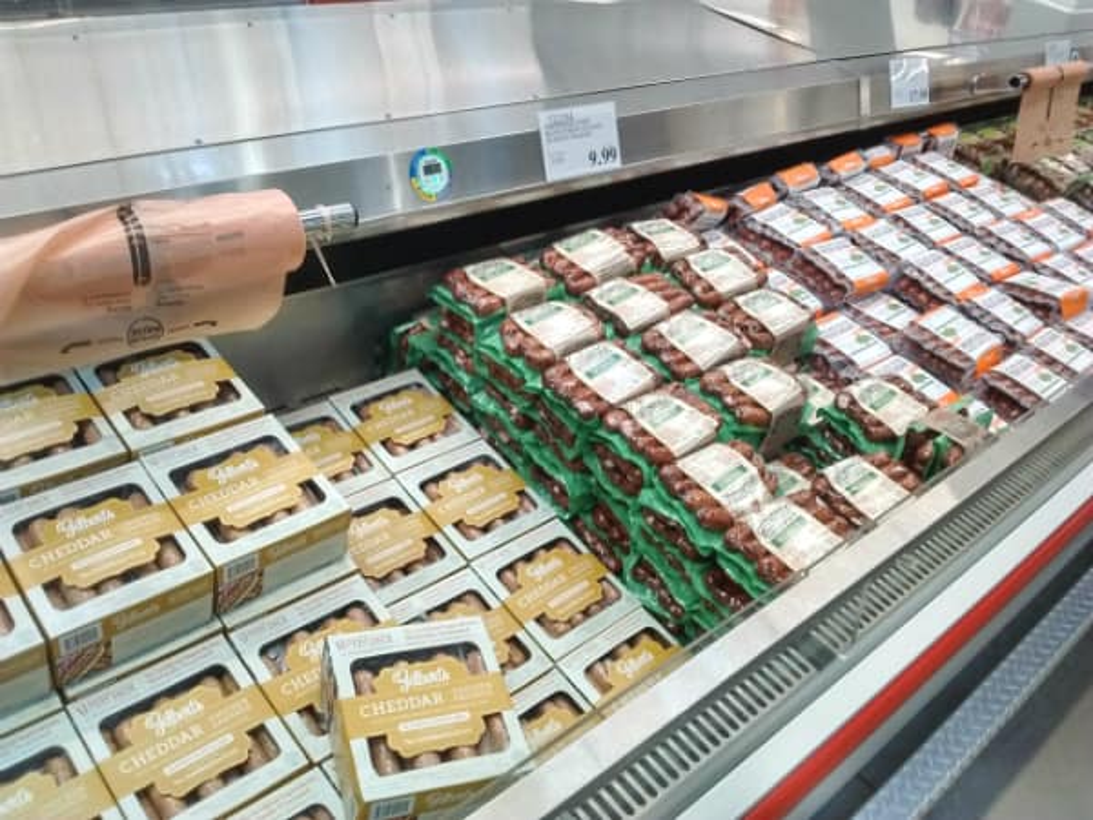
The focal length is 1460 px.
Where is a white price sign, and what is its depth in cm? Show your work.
Position in the image: (580, 141)
Edges: (543, 152), (618, 130)
Span in pixels = √((618 - 543)² + (152 - 130)²) = 78 px
True span ≈ 16.0 cm
Depth = focal length · true span / span in pixels = 1460 · 16.0 / 78 = 299.5 cm
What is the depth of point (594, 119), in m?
3.03
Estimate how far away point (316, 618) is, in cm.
240.3
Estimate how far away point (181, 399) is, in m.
2.44
